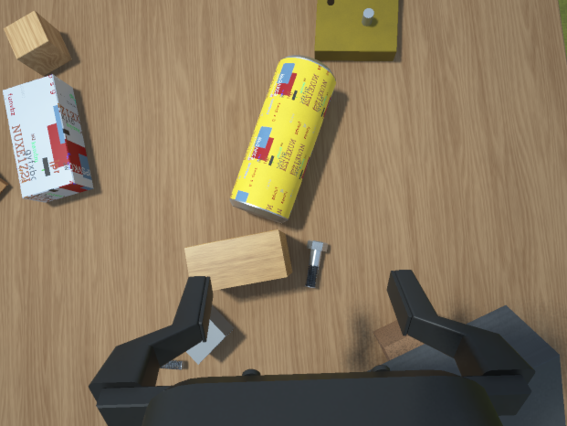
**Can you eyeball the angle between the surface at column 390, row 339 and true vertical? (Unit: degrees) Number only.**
1

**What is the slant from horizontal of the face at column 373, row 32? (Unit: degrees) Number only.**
0

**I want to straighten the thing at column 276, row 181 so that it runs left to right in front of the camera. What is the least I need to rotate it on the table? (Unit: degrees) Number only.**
71

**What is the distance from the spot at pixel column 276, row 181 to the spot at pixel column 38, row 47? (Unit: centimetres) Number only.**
26.2

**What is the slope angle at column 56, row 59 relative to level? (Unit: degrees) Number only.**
90

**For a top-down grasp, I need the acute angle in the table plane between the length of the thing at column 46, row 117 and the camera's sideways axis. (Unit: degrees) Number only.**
75

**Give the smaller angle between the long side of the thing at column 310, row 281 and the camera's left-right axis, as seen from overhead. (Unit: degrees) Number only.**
80

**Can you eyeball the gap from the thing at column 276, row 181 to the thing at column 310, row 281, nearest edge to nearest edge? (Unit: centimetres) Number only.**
2.7

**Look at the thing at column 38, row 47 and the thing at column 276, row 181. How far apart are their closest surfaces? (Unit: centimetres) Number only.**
21.2

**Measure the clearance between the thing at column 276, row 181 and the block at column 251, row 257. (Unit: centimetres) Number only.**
0.7

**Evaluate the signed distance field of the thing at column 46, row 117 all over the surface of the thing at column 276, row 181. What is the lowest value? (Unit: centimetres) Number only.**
14.3

